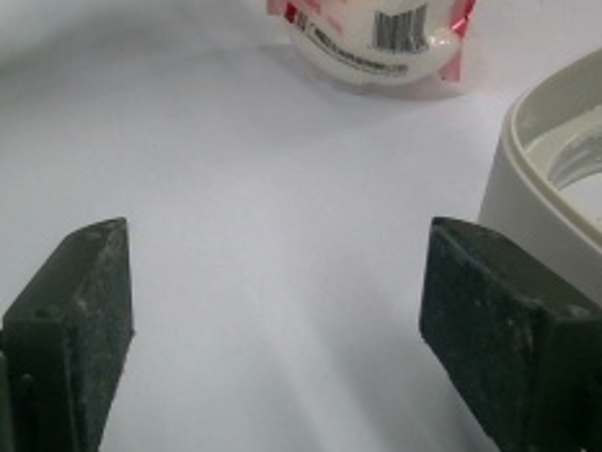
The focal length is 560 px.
Relative to the camera, pixel <355, 60> sits at a depth of 26.4 cm.
Pixel <458, 445> is at a depth of 17.6 cm.
Judging by eye, pixel <99, 71> is 33.1 cm from the camera.
Given pixel <76, 373> and pixel <195, 417>, the farther one from the lens is pixel <195, 417>.
